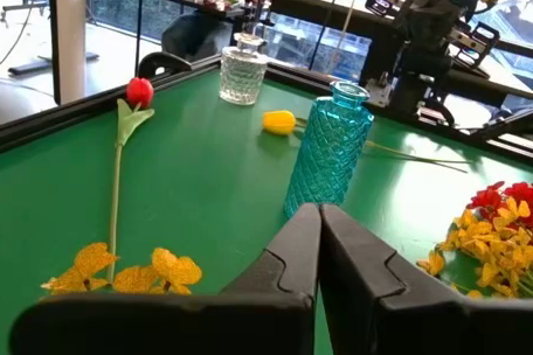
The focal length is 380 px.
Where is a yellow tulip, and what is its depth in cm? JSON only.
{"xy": [279, 120], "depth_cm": 54.6}
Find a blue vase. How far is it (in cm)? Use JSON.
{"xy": [339, 122], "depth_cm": 32.8}
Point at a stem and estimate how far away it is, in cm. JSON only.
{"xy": [118, 148], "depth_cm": 41.1}
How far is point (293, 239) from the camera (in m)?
0.079
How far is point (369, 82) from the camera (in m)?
0.905
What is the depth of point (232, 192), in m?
0.398
